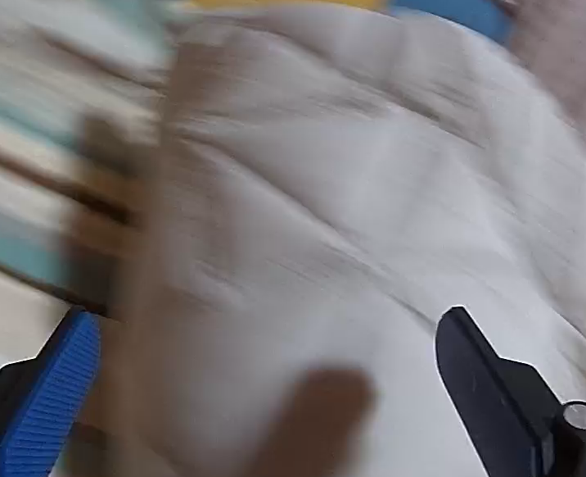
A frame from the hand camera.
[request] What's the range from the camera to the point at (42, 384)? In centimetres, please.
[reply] 7.9 cm
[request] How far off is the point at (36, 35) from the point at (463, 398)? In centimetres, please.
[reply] 51.3 cm
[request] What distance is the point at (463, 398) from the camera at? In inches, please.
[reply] 3.8 in
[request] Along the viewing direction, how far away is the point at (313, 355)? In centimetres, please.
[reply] 11.5 cm
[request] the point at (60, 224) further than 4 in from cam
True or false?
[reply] True
